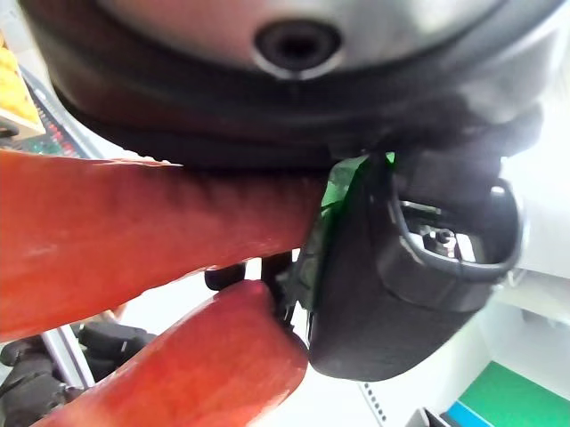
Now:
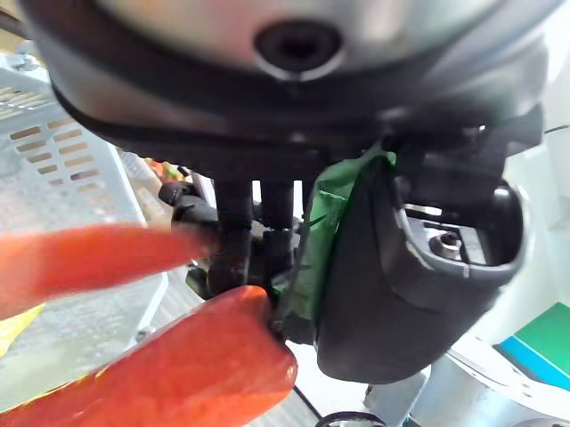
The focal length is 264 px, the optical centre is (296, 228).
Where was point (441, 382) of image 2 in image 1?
out of view
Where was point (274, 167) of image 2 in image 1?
on the gripper
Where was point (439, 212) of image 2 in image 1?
moved
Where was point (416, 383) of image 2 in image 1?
out of view
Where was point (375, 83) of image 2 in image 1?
on the gripper
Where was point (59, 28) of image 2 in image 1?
on the gripper
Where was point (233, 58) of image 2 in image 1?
on the gripper
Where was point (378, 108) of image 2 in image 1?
on the gripper
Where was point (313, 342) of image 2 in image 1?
on the gripper
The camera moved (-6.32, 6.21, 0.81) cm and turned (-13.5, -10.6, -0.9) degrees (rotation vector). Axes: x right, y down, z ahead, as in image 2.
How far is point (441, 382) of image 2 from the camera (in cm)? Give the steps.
Match in image 1: out of view, so can't triangulate
Depth ≈ 15.7 cm
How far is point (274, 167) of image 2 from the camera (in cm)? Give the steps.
Match in image 1: it moves with the camera, so can't triangulate
Depth ≈ 6.5 cm
